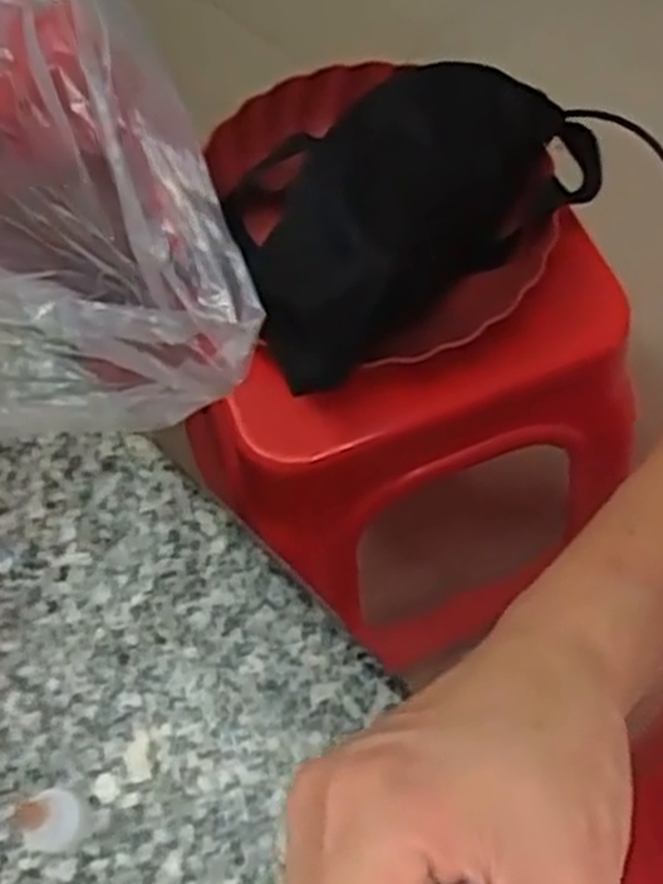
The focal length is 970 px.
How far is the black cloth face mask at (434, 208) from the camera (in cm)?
61.9
